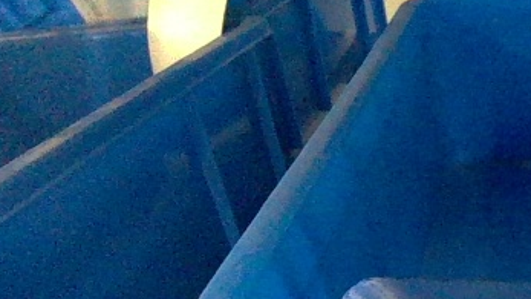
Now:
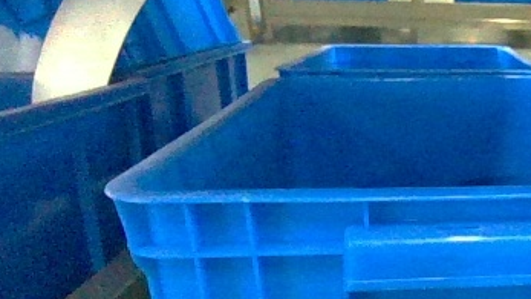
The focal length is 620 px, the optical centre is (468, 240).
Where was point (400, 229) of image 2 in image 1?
out of view
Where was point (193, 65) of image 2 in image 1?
out of view
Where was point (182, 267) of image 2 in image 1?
out of view
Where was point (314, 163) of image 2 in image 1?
[468, 102]
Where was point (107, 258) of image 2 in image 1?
hidden
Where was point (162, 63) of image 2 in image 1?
out of view
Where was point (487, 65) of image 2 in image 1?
out of view
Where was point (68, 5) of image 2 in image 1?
out of view
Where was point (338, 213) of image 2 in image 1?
out of view
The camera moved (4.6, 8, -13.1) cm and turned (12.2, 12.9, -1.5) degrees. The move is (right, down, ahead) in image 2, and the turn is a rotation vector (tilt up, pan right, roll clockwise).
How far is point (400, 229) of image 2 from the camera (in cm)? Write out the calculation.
In image 1: out of view, so can't triangulate
Estimated depth ≈ 28.1 cm
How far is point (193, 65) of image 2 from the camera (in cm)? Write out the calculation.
In image 1: out of view, so can't triangulate
Estimated depth ≈ 81.5 cm
